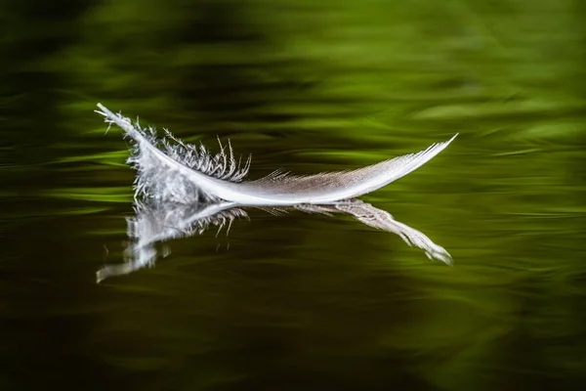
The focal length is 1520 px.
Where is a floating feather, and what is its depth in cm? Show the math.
Position in the image: (228, 174)
Endpoints: (131, 162), (444, 148)
Size in the image = sqrt((444 - 131)**2 + (162 - 148)**2) = 313 px
Actual size ~ 6.6 cm
Distance = focal length * actual size / size in the image = 1520 * 6.6 / 313 = 32.1 cm
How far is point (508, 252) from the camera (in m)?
0.277
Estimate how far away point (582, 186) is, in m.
0.327
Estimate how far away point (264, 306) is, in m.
0.251
